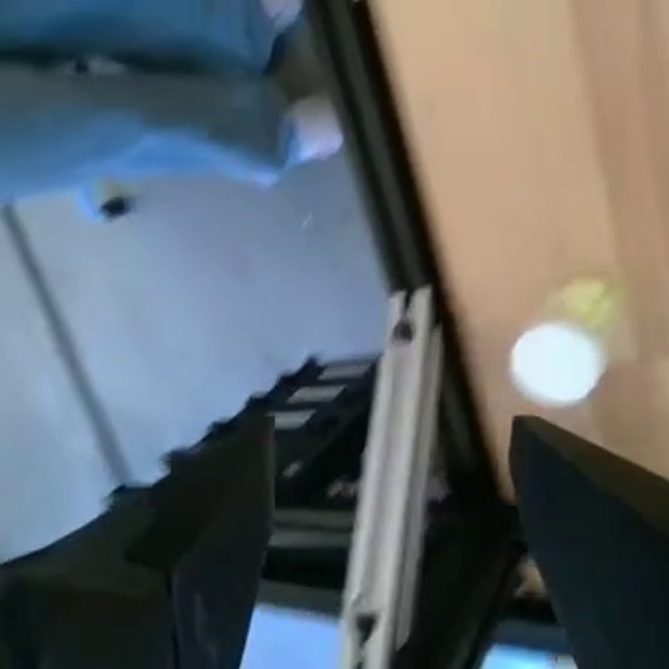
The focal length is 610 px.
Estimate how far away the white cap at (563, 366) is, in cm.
17.8
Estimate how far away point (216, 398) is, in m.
1.507
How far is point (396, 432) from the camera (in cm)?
25.0
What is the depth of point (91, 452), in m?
1.928
